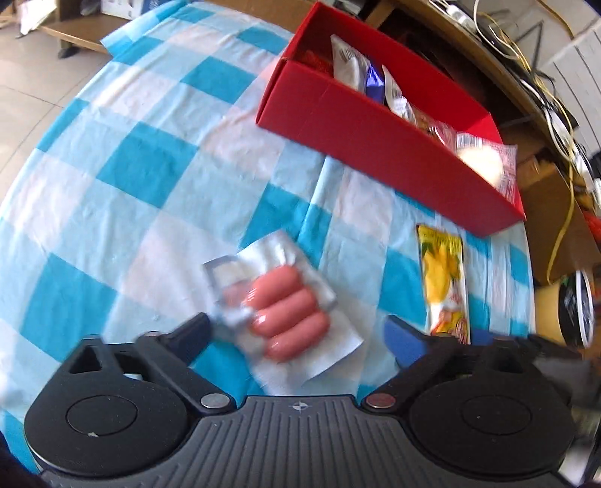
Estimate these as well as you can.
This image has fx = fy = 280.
Estimate the distance between the camera and the long red cardboard box at (x=375, y=146). (in metres)

0.21

Please report the distance between the lens and point (x=286, y=53). (in metres)

0.15

Out of point (x=248, y=304) and point (x=349, y=284), which is closer in?

point (x=248, y=304)

dist point (x=236, y=383) to the long red cardboard box at (x=375, y=146)? (in metres)

0.20

Camera-to-point (x=375, y=132) range? (in metres)

0.19

From where this photo was taken, how far away is point (x=236, y=383)? (in metres)

0.15

